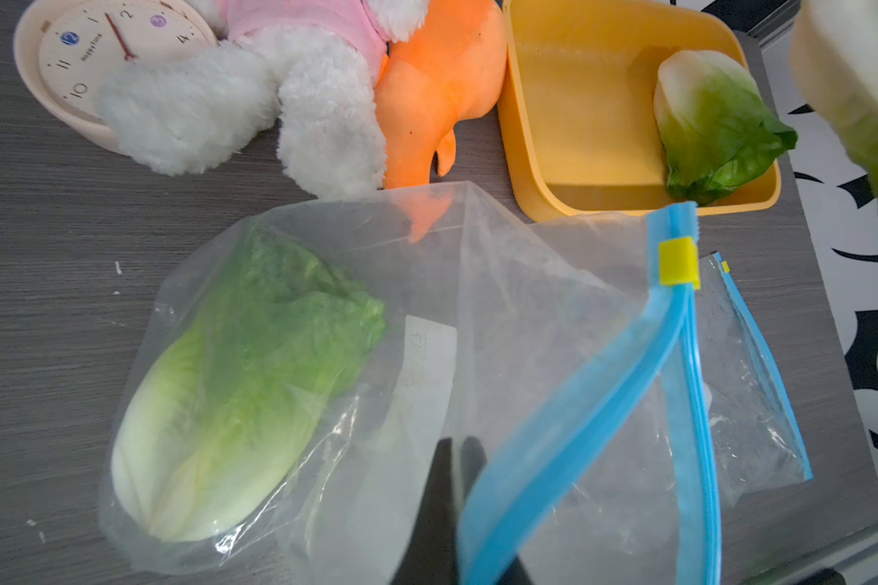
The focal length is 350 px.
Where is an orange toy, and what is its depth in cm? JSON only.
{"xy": [438, 88], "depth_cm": 29.3}
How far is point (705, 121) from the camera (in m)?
0.38
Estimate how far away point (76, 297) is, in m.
0.25
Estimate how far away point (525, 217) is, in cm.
36.9
